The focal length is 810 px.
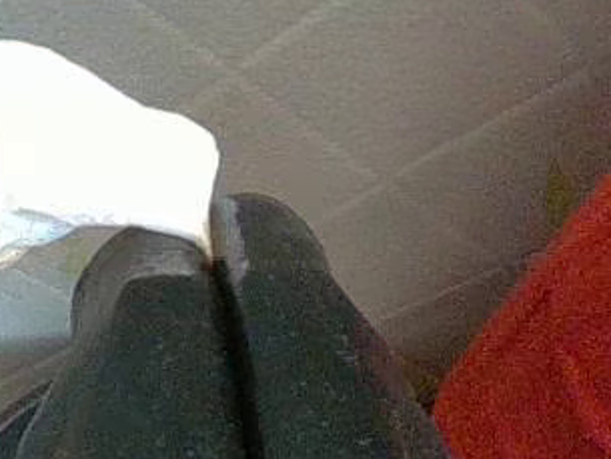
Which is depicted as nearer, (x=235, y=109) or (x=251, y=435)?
(x=251, y=435)

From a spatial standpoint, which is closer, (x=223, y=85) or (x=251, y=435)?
(x=251, y=435)

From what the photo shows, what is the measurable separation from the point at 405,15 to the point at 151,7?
0.104 m

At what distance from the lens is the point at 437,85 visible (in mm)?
369

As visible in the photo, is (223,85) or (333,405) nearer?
(333,405)

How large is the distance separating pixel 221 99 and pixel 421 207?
0.134 m

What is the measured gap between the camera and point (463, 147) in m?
0.405

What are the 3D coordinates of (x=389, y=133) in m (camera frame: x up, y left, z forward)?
(0.046, -0.039, 0.395)

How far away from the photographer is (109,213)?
84 mm

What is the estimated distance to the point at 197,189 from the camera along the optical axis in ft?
0.286

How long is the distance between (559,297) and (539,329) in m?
0.024

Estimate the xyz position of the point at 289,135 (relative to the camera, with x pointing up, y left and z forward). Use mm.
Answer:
(45, 9, 394)

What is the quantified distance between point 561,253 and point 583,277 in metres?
0.020

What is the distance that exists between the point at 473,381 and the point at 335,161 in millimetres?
129

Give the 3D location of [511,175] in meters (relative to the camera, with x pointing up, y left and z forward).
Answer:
(0.027, -0.102, 0.426)

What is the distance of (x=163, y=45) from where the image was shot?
343 millimetres

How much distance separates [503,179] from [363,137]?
0.263 ft

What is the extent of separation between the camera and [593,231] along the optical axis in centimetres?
30.6

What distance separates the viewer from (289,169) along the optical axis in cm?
41.7

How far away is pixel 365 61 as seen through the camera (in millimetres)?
356

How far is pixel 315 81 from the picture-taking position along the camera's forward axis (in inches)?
14.32
